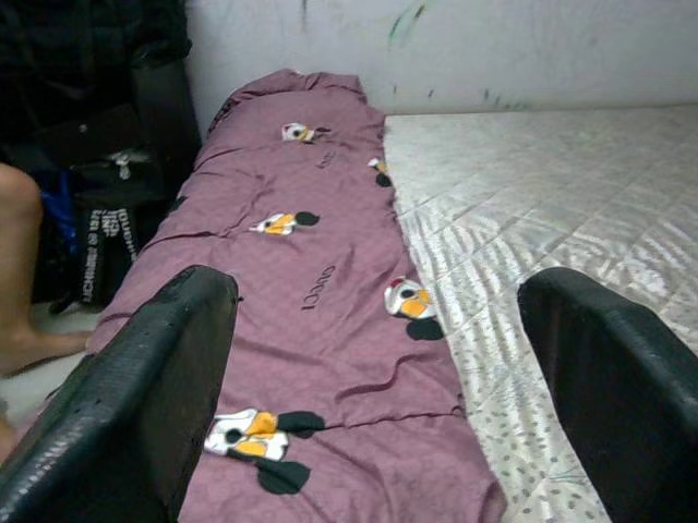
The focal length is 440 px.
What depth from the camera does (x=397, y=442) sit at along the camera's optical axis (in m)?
0.445

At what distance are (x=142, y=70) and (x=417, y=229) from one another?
806 millimetres

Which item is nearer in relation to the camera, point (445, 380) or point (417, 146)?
point (445, 380)

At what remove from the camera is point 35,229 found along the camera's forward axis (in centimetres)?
101.4

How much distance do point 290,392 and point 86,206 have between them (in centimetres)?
97.2

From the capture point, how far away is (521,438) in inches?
19.43

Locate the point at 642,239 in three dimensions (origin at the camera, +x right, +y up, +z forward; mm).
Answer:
(540, 37, 809)

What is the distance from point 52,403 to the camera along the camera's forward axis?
2.22 inches

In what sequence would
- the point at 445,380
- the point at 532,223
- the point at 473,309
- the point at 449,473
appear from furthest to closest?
the point at 532,223, the point at 473,309, the point at 445,380, the point at 449,473

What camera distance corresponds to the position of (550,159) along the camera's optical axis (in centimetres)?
113.1

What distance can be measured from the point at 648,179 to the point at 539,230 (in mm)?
395

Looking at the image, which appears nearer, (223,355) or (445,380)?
(223,355)

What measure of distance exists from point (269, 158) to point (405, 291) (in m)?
0.612

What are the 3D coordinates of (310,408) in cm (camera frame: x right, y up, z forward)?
(-4.3, -16.7, 49.5)

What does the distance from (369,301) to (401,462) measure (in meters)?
0.271

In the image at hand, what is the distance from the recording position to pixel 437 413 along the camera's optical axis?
1.582 ft

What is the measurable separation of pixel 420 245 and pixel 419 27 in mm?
895

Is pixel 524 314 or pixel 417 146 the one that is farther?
pixel 417 146

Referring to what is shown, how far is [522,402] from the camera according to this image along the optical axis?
53.1 centimetres

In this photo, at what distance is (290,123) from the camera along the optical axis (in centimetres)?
126.4

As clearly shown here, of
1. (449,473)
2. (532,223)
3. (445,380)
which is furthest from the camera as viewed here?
(532,223)

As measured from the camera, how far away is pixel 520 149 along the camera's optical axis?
3.921 feet

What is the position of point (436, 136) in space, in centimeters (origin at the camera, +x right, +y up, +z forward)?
(25.8, 36.0, 130.0)
